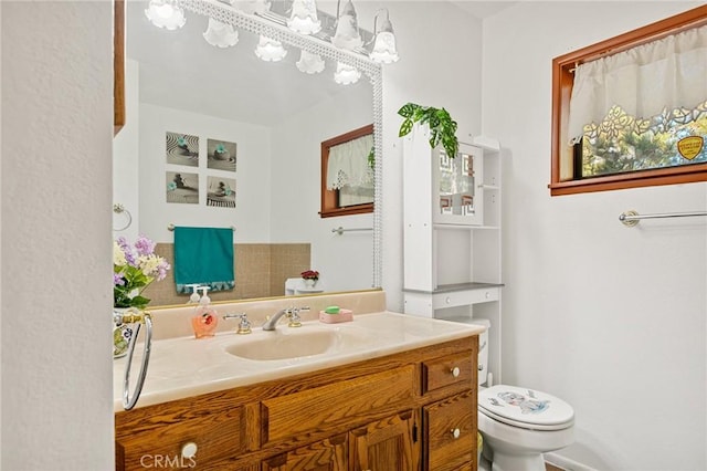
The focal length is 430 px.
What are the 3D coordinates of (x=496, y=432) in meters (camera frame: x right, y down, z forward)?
(0.61, 0.84, 1.82)

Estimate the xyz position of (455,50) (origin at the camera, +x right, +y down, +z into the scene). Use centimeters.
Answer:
(58, -105, 242)

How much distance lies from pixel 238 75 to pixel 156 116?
37 cm

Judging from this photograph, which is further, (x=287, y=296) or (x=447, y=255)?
(x=447, y=255)

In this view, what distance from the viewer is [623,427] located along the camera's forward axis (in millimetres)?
1978

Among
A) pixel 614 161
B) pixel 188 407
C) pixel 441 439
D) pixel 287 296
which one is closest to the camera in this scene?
pixel 188 407

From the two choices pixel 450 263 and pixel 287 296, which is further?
pixel 450 263

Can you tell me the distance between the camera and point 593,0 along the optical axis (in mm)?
2109

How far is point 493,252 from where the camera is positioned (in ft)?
7.99

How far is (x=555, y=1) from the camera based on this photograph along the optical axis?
89.2 inches

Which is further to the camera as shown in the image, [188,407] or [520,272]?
[520,272]

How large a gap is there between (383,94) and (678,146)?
4.34 feet

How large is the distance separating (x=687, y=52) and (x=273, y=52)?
176 centimetres

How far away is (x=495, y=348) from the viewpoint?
95.9 inches

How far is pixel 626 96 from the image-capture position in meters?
2.00

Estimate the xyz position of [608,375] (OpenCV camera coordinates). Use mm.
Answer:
(1213, 666, 2033)

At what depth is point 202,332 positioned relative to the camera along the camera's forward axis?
1.44 metres

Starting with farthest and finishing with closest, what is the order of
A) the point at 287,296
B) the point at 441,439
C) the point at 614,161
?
the point at 614,161 → the point at 287,296 → the point at 441,439

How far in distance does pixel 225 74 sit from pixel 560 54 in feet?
5.60

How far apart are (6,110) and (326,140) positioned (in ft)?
4.89

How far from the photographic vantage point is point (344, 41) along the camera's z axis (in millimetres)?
1808

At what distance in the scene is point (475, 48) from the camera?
2.54 m

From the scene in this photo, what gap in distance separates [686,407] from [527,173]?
1.28m
